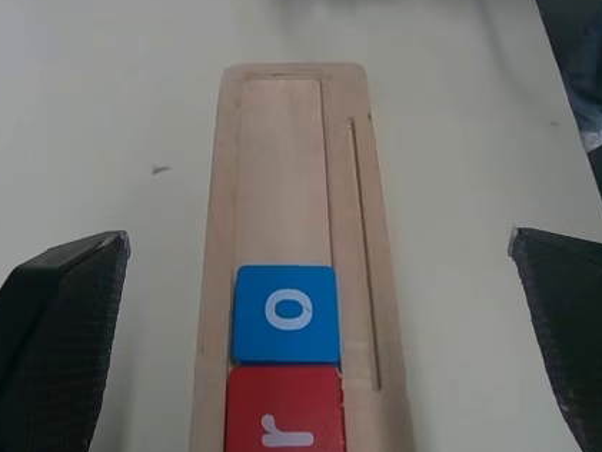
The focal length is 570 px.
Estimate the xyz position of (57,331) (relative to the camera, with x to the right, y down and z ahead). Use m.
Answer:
(-0.031, 0.014, 0.072)

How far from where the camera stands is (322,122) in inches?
8.62

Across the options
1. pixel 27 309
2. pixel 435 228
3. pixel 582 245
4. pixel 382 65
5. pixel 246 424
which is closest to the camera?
pixel 27 309

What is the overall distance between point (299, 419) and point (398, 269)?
6.1 cm

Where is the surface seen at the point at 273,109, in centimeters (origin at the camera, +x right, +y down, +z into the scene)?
(-1.1, -4.7, 22.3)

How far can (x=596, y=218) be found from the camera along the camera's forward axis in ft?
0.67

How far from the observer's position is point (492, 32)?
258 millimetres

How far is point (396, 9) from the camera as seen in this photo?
265mm

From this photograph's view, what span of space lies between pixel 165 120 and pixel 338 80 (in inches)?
2.84

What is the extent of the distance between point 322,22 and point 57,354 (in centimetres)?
22.0

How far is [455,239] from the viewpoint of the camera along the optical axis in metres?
0.20

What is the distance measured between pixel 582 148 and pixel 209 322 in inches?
6.23

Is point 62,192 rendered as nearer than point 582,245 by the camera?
No

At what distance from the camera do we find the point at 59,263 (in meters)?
0.08

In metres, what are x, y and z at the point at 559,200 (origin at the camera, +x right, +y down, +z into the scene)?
(0.094, -0.009, 0.208)

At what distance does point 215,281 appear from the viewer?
0.585ft

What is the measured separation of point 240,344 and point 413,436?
5.3cm

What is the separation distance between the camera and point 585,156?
0.22m

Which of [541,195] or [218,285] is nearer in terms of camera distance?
[218,285]

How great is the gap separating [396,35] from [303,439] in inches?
7.16

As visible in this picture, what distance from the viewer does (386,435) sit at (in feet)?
0.51

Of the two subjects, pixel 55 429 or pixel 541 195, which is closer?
pixel 55 429

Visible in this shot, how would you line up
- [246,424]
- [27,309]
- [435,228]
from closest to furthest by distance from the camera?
[27,309] → [246,424] → [435,228]
